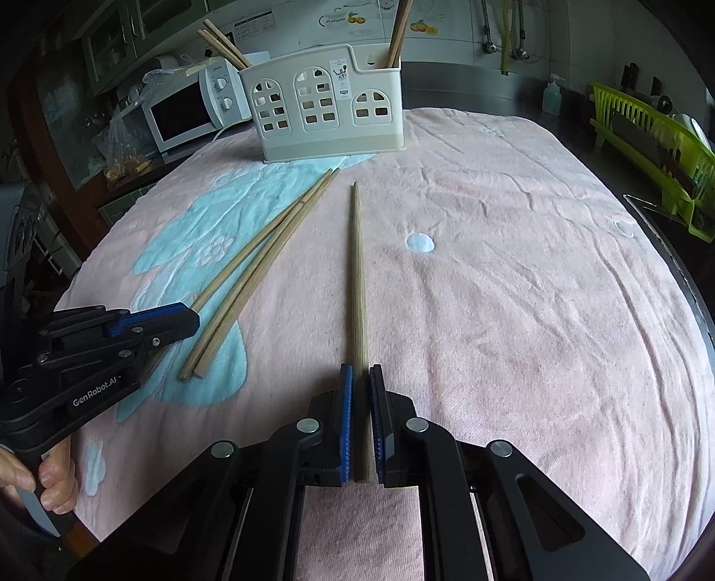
**Question:** which of the point at (415, 304) and the point at (253, 258) does the camera see from farther away
a: the point at (253, 258) b: the point at (415, 304)
**Answer:** a

**Question:** If you measured straight from the point at (253, 258) to the lone chopstick near (357, 268) with a ruler, what would you get?
a: 84 millimetres b: 49 millimetres c: 247 millimetres d: 144 millimetres
**Answer:** a

**Question:** Tell me how far into the scene the point at (414, 248) sits, measured from the camera.
a: 181 millimetres b: 297 millimetres c: 489 millimetres
**Answer:** a

